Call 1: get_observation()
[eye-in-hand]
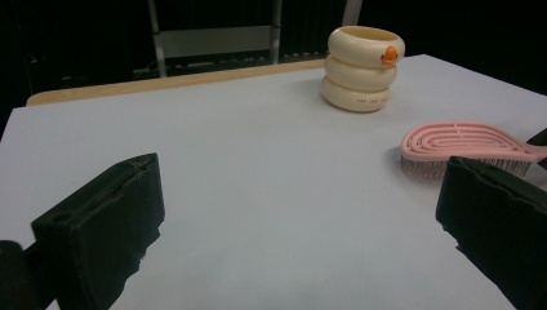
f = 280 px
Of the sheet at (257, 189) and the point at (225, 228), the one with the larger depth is the sheet at (257, 189).
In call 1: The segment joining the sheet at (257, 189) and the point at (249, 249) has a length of 6.5 centimetres.
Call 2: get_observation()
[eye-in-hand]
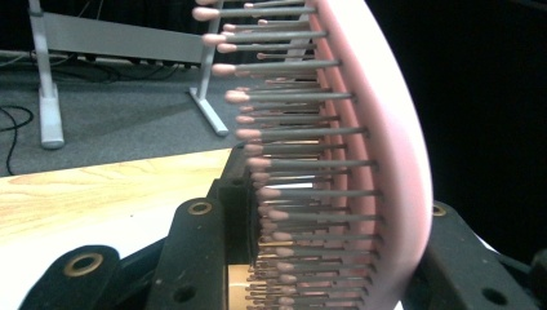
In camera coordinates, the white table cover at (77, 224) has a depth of 23.4 centimetres.
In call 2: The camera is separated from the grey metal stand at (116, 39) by 134.6 centimetres.
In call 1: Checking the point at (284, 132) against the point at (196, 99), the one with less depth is the point at (284, 132).
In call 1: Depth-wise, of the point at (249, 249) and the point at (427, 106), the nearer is the point at (249, 249).
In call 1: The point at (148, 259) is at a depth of 19.7 centimetres.
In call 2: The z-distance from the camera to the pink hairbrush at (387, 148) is 5.4 centimetres.
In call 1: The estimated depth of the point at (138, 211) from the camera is 7.5 centimetres.
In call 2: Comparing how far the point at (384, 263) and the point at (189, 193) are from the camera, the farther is the point at (189, 193).
